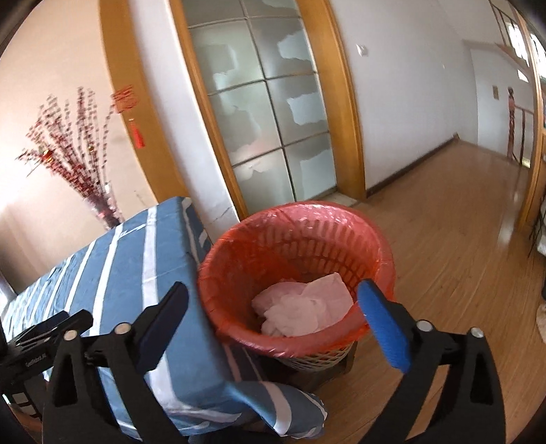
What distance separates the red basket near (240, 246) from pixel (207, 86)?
45.7 inches
